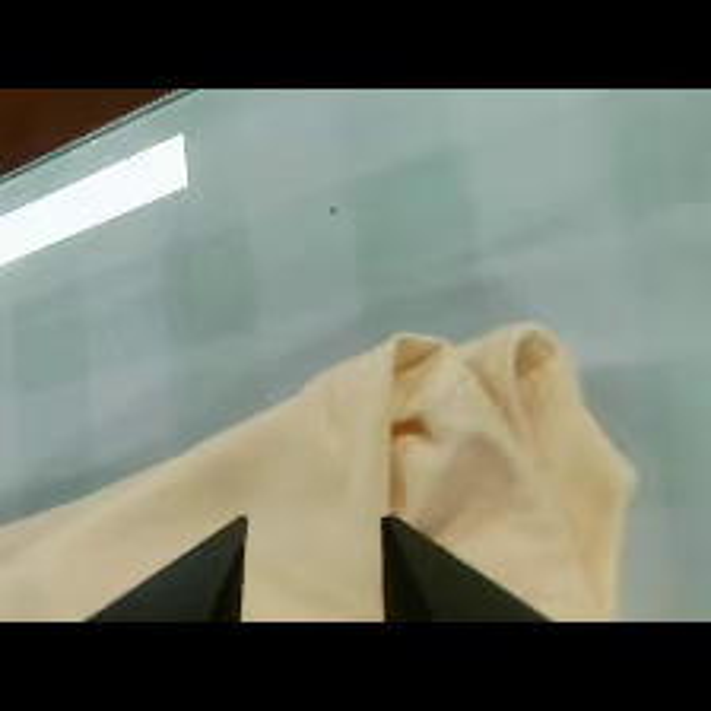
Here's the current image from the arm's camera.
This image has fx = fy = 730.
[INFO] the spot at pixel (x=366, y=185) minus the spot at pixel (x=484, y=591) depth (metres): 0.09
[INFO] the spot at pixel (x=290, y=388) minus the spot at pixel (x=614, y=331) depth (metres): 0.05
[INFO] the spot at pixel (x=233, y=293) minus the spot at pixel (x=677, y=312) depth (metres): 0.07
[INFO] depth to the spot at pixel (x=366, y=119) (metres): 0.24
[INFO] measured distance the spot at pixel (x=233, y=293) to the spot at pixel (x=290, y=388) (metres): 0.04
